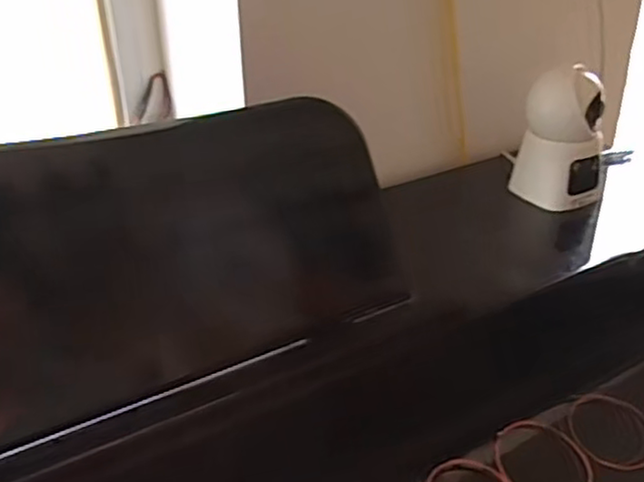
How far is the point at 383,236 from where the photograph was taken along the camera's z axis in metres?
0.791

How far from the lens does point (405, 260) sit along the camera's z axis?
0.783 m

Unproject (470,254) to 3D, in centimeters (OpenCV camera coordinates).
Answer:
(16.8, 1.5, 76.6)

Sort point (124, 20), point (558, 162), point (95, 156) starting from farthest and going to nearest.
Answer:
point (95, 156) → point (124, 20) → point (558, 162)

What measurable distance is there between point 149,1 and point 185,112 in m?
0.122

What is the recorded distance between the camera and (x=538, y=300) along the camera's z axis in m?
0.688

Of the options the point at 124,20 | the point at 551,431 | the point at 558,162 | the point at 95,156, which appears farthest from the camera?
the point at 95,156

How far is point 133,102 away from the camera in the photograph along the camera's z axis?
764 millimetres

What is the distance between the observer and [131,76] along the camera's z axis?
0.753 meters

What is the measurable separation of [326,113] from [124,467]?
0.459m

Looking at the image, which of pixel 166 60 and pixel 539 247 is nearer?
pixel 539 247

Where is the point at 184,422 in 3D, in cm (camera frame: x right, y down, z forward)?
(-9.0, 11.9, 45.4)

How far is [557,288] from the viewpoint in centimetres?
68.1

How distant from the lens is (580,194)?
25.86 inches

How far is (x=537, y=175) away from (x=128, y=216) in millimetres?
500

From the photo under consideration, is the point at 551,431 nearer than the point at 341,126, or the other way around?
the point at 551,431

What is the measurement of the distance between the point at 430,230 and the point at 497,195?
0.083 m

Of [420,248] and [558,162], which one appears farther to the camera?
[420,248]

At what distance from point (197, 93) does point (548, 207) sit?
39.4 cm

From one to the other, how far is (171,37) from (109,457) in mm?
472

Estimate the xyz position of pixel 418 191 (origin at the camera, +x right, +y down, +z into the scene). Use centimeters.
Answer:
(11.0, -5.6, 77.9)

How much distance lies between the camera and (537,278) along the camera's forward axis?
70.1cm

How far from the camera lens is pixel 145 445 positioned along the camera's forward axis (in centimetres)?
43.9
